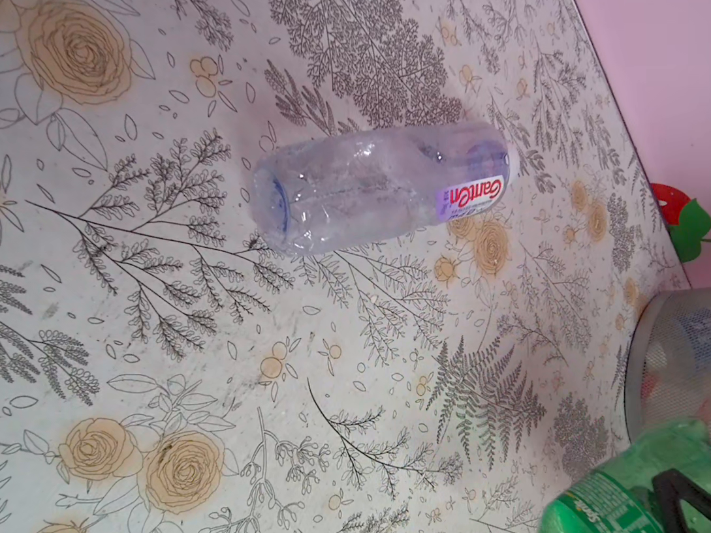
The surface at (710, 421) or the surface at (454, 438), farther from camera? the surface at (710, 421)
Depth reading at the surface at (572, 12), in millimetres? 428 mm
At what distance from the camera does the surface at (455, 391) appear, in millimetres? 327 mm
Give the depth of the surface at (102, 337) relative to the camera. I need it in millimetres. 202 mm
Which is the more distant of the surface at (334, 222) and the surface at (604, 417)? the surface at (604, 417)
